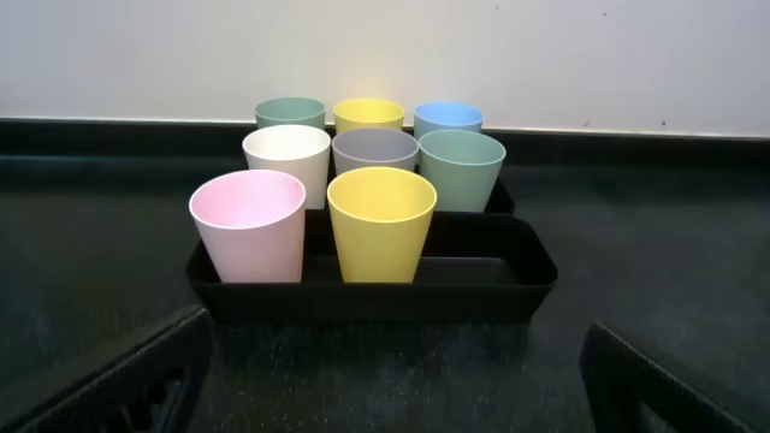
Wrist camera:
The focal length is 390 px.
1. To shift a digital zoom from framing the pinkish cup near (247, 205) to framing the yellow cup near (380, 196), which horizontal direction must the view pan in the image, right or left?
Right
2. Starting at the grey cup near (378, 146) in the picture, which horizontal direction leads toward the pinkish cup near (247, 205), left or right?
Left
